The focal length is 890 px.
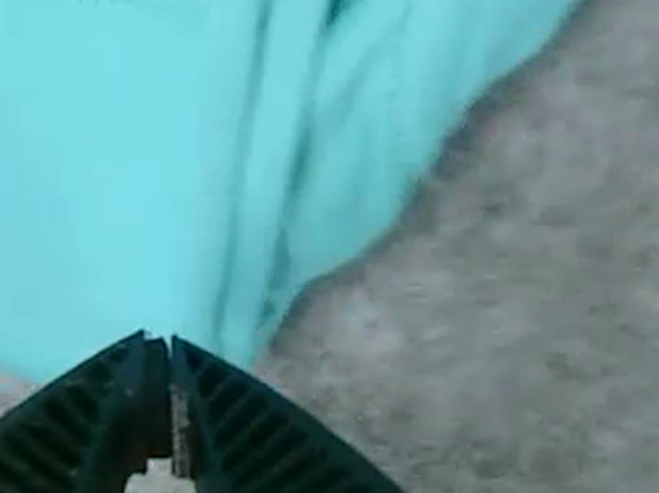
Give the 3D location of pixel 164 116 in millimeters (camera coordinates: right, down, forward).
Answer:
(-27, -21, 142)

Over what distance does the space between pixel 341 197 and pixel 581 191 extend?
4.6 centimetres

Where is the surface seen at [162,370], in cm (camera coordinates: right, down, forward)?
(-2.3, 1.7, 12.3)

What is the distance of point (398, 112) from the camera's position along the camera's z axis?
145 millimetres

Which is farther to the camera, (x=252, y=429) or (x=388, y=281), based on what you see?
(x=388, y=281)

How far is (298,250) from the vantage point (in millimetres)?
153

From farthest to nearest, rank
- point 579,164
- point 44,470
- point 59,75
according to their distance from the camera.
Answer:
point 579,164 > point 59,75 > point 44,470

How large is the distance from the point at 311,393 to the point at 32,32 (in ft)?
0.285

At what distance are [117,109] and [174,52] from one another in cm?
1.3

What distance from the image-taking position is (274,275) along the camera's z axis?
0.153 m

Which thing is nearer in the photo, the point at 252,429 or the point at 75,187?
the point at 252,429

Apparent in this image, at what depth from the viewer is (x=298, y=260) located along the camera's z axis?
0.504ft

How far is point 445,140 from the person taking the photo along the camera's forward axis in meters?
0.160

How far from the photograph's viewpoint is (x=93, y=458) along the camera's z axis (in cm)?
10.1

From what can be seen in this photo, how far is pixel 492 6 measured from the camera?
0.465ft

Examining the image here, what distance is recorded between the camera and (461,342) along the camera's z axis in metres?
0.176

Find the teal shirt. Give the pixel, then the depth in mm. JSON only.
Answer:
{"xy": [56, 59], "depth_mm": 137}

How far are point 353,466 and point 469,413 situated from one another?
84 millimetres
